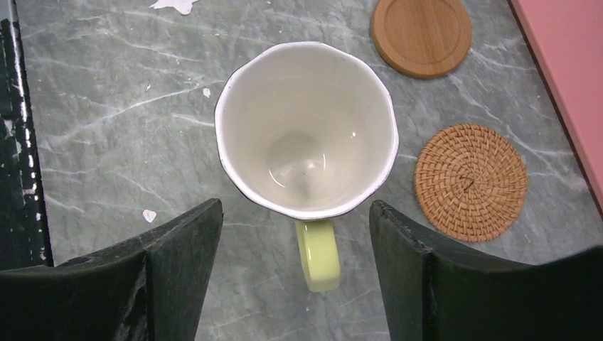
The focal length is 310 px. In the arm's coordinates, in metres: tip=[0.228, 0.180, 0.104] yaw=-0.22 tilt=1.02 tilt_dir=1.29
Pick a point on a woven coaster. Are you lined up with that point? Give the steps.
Woven coaster: pixel (470, 170)
Spot straight below the gripper: (289, 210)
Offset right in the image ~ 0.150 m
Offset up in the image ~ 0.032 m
Image right, in the arm's axes = (cos(yaw), sin(yaw)) = (cos(-0.22), sin(-0.22)) = (0.976, -0.218)
Image up, in the arm's axes = (-sin(yaw), cos(yaw)) = (0.218, 0.976)
Move = offset right * image right + offset up * image up = 0.150 * (0.976, -0.218) + 0.032 * (0.218, 0.976) = (0.153, -0.001) m
Goal = tip + move = (0.228, 0.180) + (0.153, -0.001) = (0.381, 0.179) m
Length of the move = sqrt(0.153**2 + (-0.001)**2) = 0.153 m
Lined up (within 0.02 m)? 0.153 >= 0.02, so no
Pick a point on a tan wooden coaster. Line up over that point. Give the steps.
Tan wooden coaster: pixel (419, 28)
Spot straight below the gripper: (289, 210)
Offset right in the image ~ 0.112 m
Offset up in the image ~ 0.159 m
Image right, in the arm's axes = (cos(yaw), sin(yaw)) = (cos(-0.22), sin(-0.22)) = (0.976, -0.218)
Image up, in the arm's axes = (-sin(yaw), cos(yaw)) = (0.218, 0.976)
Move = offset right * image right + offset up * image up = 0.112 * (0.976, -0.218) + 0.159 * (0.218, 0.976) = (0.144, 0.131) m
Goal = tip + move = (0.228, 0.180) + (0.144, 0.131) = (0.372, 0.311) m
Length of the move = sqrt(0.144**2 + 0.131**2) = 0.195 m
Already lined up (within 0.02 m)? 0.195 >= 0.02, so no
